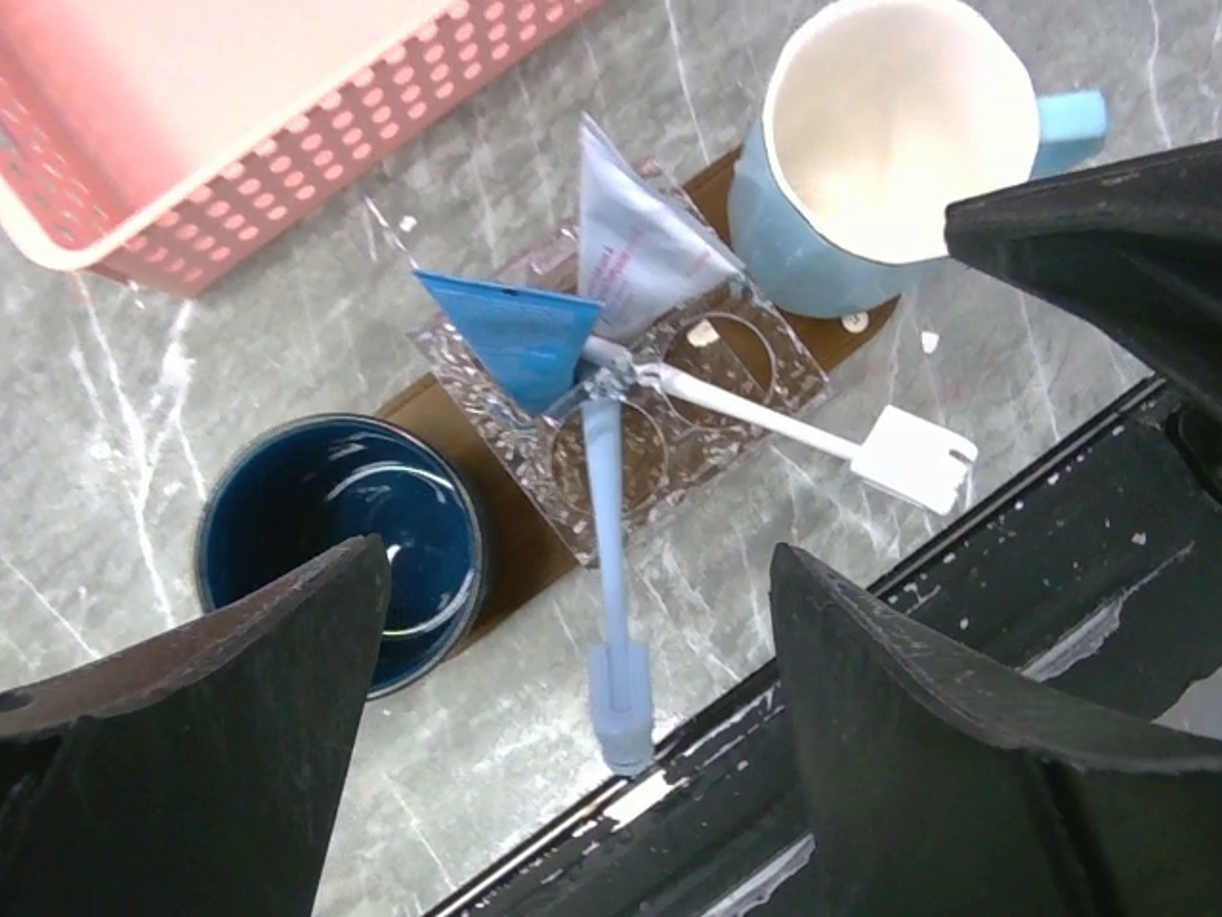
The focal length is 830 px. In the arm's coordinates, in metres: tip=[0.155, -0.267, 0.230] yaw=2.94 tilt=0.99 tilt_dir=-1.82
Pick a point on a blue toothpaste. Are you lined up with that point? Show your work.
Blue toothpaste: at (516, 335)
Spot straight below the gripper: (567, 554)
Gap right in the image ~ -0.015 m
Gap up in the image ~ 0.058 m
Image right, in the arm's axes = (cos(yaw), sin(yaw)) = (cos(2.94), sin(2.94)) = (-0.980, 0.200)
Image up, in the arm's axes = (-sin(yaw), cos(yaw)) = (-0.200, -0.980)
Move = gap right * image right + gap up * image up = -0.015 * (-0.980, 0.200) + 0.058 * (-0.200, -0.980) = (0.003, -0.060) m
Goal = tip + move = (0.155, -0.267) + (0.003, -0.060) = (0.158, -0.327) m
Length of the move = sqrt(0.003**2 + (-0.060)**2) = 0.060 m
Lined up (within 0.02 m)? 0.060 >= 0.02, so no
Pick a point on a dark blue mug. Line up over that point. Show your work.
Dark blue mug: at (304, 488)
Spot straight below the gripper: (567, 554)
Gap right in the image ~ -0.095 m
Gap up in the image ~ 0.022 m
Image right, in the arm's axes = (cos(yaw), sin(yaw)) = (cos(2.94), sin(2.94)) = (-0.980, 0.200)
Image up, in the arm's axes = (-sin(yaw), cos(yaw)) = (-0.200, -0.980)
Move = gap right * image right + gap up * image up = -0.095 * (-0.980, 0.200) + 0.022 * (-0.200, -0.980) = (0.089, -0.041) m
Goal = tip + move = (0.155, -0.267) + (0.089, -0.041) = (0.244, -0.308) m
Length of the move = sqrt(0.089**2 + (-0.041)**2) = 0.098 m
Lined up to begin with (within 0.02 m)? 0.098 >= 0.02, so no
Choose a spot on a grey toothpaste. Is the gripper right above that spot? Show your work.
Grey toothpaste: at (634, 237)
Spot straight below the gripper: (567, 554)
Gap right in the image ~ 0.015 m
Gap up in the image ~ 0.079 m
Image right, in the arm's axes = (cos(yaw), sin(yaw)) = (cos(2.94), sin(2.94)) = (-0.980, 0.200)
Image up, in the arm's axes = (-sin(yaw), cos(yaw)) = (-0.200, -0.980)
Move = gap right * image right + gap up * image up = 0.015 * (-0.980, 0.200) + 0.079 * (-0.200, -0.980) = (-0.030, -0.074) m
Goal = tip + move = (0.155, -0.267) + (-0.030, -0.074) = (0.125, -0.341) m
Length of the move = sqrt((-0.030)**2 + (-0.074)**2) = 0.080 m
Lined up (within 0.02 m)? 0.080 >= 0.02, so no
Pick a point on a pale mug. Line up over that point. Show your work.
Pale mug: at (894, 144)
Spot straight below the gripper: (567, 554)
Gap right in the image ~ 0.097 m
Gap up in the image ~ 0.125 m
Image right, in the arm's axes = (cos(yaw), sin(yaw)) = (cos(2.94), sin(2.94)) = (-0.980, 0.200)
Image up, in the arm's axes = (-sin(yaw), cos(yaw)) = (-0.200, -0.980)
Move = gap right * image right + gap up * image up = 0.097 * (-0.980, 0.200) + 0.125 * (-0.200, -0.980) = (-0.120, -0.103) m
Goal = tip + move = (0.155, -0.267) + (-0.120, -0.103) = (0.035, -0.370) m
Length of the move = sqrt((-0.120)**2 + (-0.103)**2) = 0.158 m
Lined up to begin with (within 0.02 m)? 0.158 >= 0.02, so no
